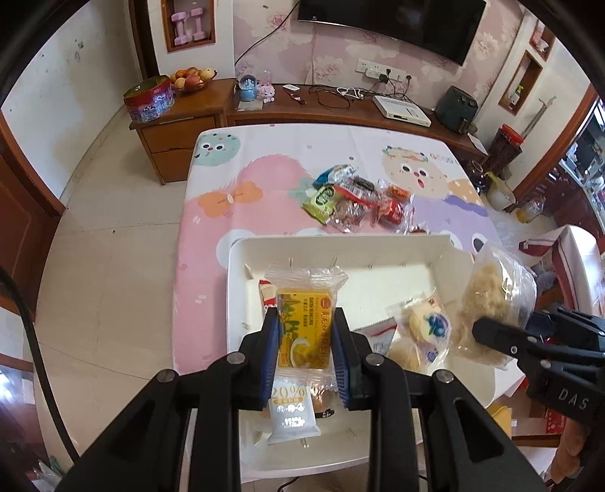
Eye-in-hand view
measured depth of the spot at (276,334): 9.8 cm
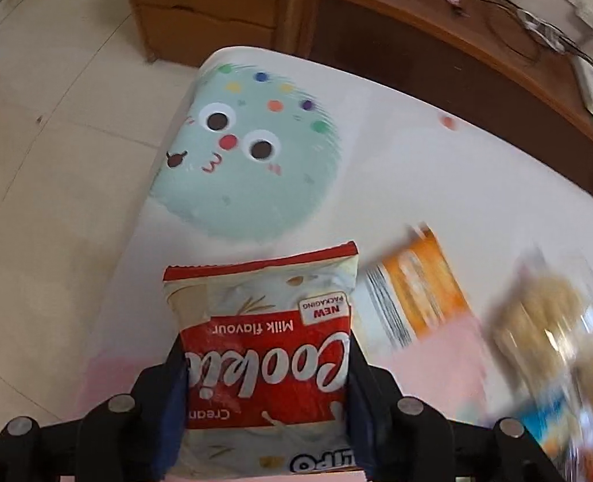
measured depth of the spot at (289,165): 19.3 cm
